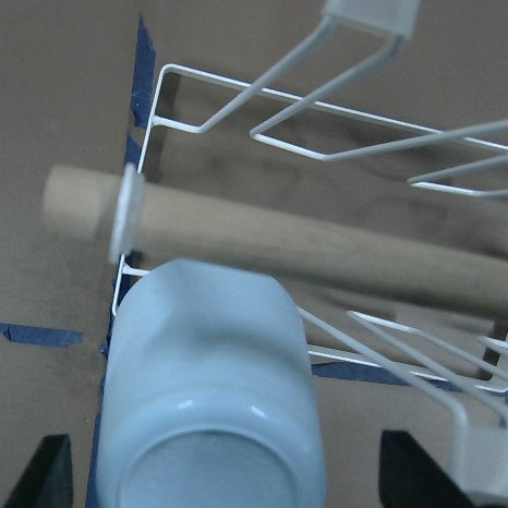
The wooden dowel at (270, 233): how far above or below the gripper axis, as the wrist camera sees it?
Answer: Up: 7.0 cm
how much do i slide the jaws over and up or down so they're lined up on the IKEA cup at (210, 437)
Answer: Left: 0.6 cm / up: 2.2 cm
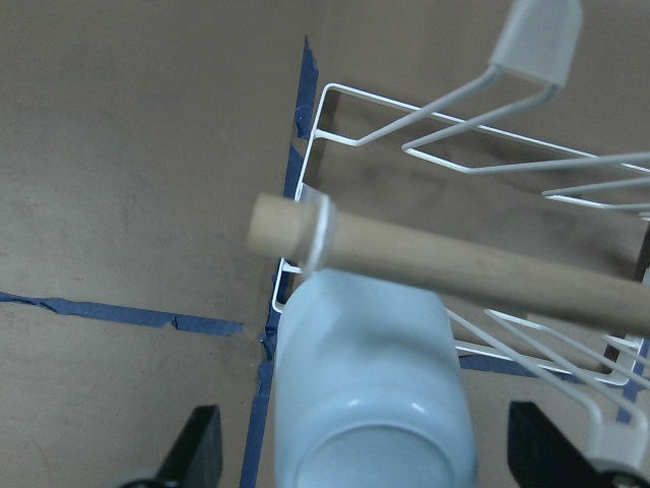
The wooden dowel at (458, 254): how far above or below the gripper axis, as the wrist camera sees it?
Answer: Up: 6.2 cm
